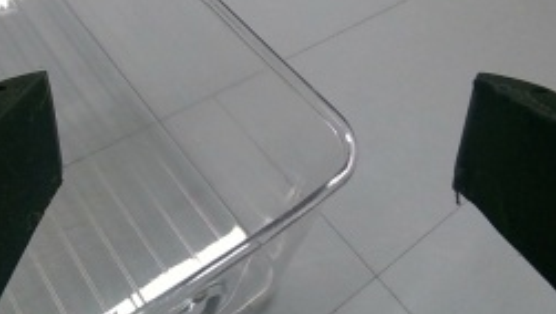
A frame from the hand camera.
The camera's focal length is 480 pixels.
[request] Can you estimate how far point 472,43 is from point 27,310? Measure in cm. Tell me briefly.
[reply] A string stretched from point 27,310 to point 472,43 would measure 21.8 centimetres.
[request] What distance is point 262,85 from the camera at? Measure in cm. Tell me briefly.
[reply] From the lens, point 262,85 is about 19.6 centimetres away.
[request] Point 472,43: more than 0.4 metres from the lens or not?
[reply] No
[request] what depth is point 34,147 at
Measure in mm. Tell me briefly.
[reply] Seen from the camera, point 34,147 lies at a depth of 84 millimetres.
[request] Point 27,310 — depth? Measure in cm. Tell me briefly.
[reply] In this image, the depth of point 27,310 is roughly 13.3 centimetres.
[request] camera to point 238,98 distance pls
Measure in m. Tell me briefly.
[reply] Seen from the camera, point 238,98 lies at a depth of 0.190 metres.
